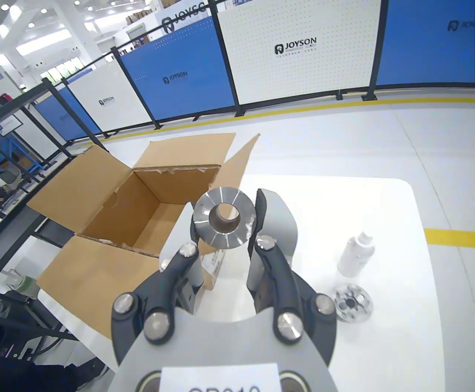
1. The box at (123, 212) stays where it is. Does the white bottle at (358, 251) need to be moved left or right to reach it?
Left
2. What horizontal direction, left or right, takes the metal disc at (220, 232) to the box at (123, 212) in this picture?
Left
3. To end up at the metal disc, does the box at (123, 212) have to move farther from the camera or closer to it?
Closer
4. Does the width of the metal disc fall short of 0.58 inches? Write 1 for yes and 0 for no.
0
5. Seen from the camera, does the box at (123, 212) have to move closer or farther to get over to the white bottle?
Closer
